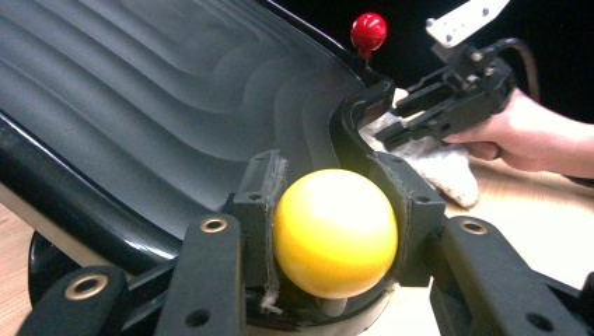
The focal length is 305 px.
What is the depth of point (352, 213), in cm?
7.8
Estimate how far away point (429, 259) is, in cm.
7.9
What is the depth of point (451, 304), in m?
0.067
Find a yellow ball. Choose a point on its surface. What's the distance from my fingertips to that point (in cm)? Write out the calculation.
Where the fingertips would meet: at (323, 188), depth ≈ 11.4 cm
Yellow ball: at (335, 231), depth ≈ 7.6 cm
Forward = object depth - fingertip depth = 7.6 - 11.4 = -3.8 cm
Right of the fingertips ≈ 0.0 cm
Down from the fingertips ≈ 0.8 cm
Straight-line distance = √(forward² + right² + down²) = √((-3.8)² + 0.0² + 0.8²) = 3.9 cm
